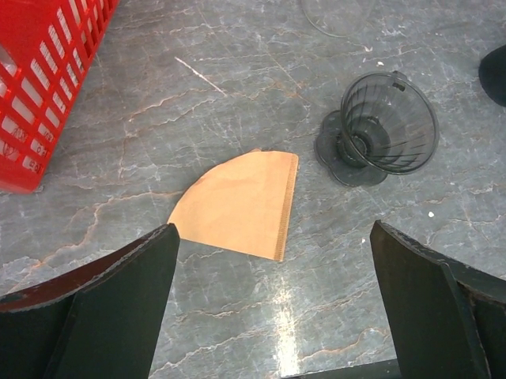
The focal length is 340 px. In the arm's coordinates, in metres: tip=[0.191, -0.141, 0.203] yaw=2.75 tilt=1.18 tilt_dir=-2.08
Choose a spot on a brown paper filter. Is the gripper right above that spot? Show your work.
Brown paper filter: pixel (230, 215)
Going straight down, the gripper lands at: (223, 264)
Gap right in the picture ≈ 0.004 m
Gap up in the picture ≈ 0.047 m
Picture right, in the arm's axes = (cos(yaw), sin(yaw)) = (cos(2.75), sin(2.75)) = (-0.924, 0.382)
Picture up, in the arm's axes = (-sin(yaw), cos(yaw)) = (-0.382, -0.924)
Move = gap right × picture right + gap up × picture up = 0.004 × (-0.924, 0.382) + 0.047 × (-0.382, -0.924) = (-0.022, -0.042) m
Target = tip + move = (0.191, -0.141) + (-0.022, -0.042) = (0.169, -0.183) m
Distance to move = √((-0.022)² + (-0.042)²) = 0.047 m
Lined up (within 0.02 m)? 0.047 ≥ 0.02, so no
